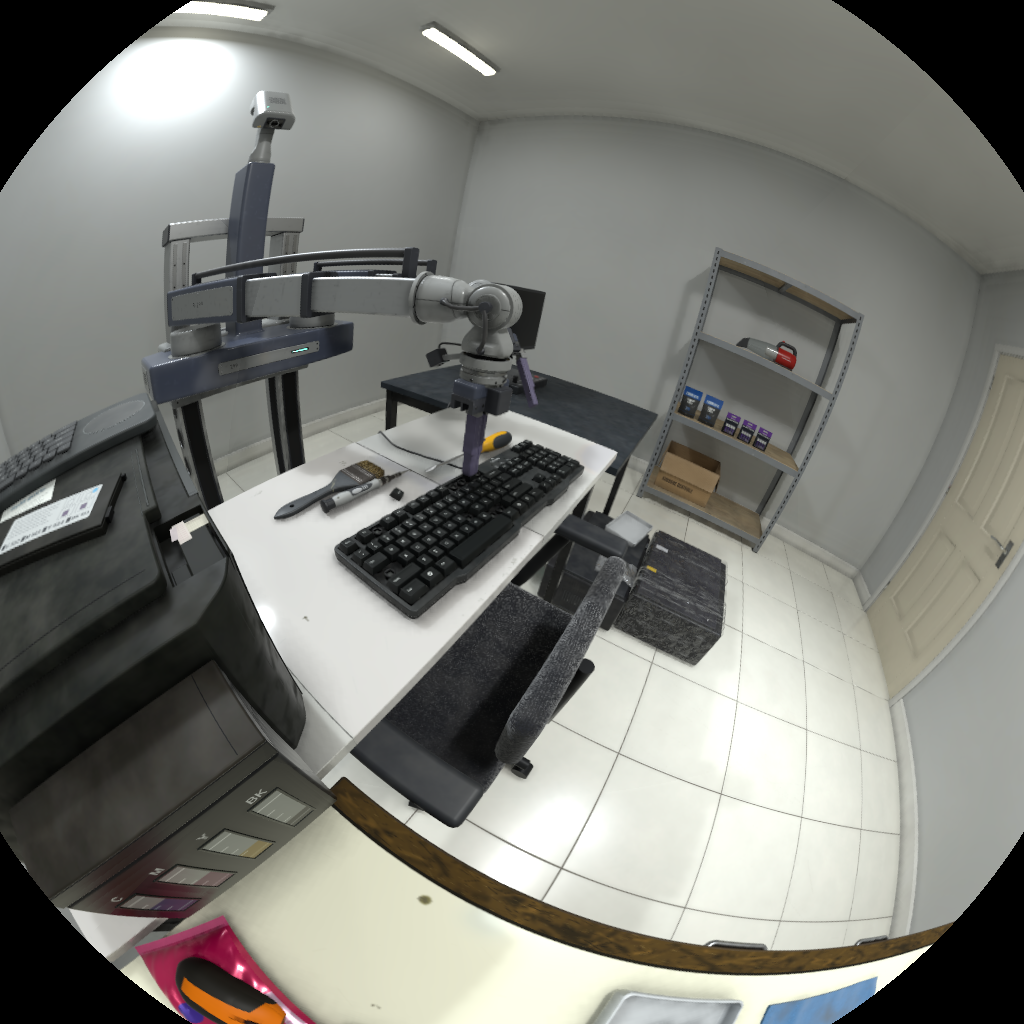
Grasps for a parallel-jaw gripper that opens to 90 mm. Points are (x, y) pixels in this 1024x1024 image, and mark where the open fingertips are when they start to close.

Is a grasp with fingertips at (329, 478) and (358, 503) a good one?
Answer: Yes

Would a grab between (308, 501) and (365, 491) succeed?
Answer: No

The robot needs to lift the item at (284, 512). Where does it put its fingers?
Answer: [[320, 485], [356, 507]]

